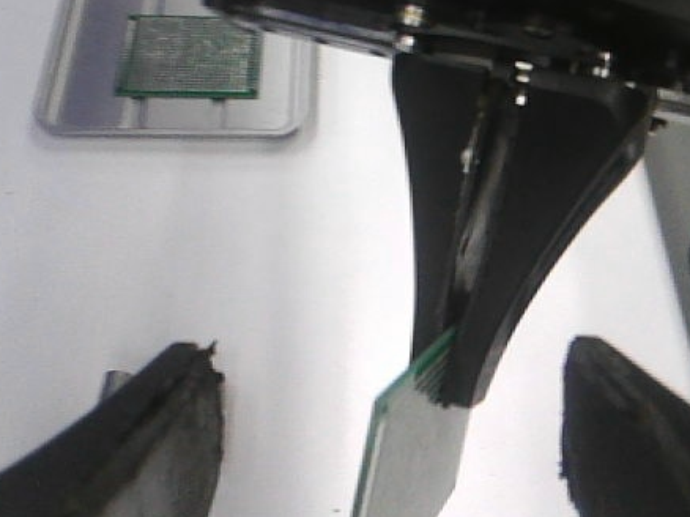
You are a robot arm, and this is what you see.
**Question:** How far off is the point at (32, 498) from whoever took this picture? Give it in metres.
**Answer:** That's 0.074 m.

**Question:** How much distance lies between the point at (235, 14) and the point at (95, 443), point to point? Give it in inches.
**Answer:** About 4.5 in, straight-line.

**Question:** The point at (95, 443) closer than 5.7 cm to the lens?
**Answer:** no

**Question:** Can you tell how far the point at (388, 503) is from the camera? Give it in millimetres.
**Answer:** Somewhere near 154 mm.

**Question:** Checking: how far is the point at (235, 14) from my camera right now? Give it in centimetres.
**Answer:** About 17.4 cm from the camera.

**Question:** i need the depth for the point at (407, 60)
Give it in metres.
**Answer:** Roughly 0.172 m.

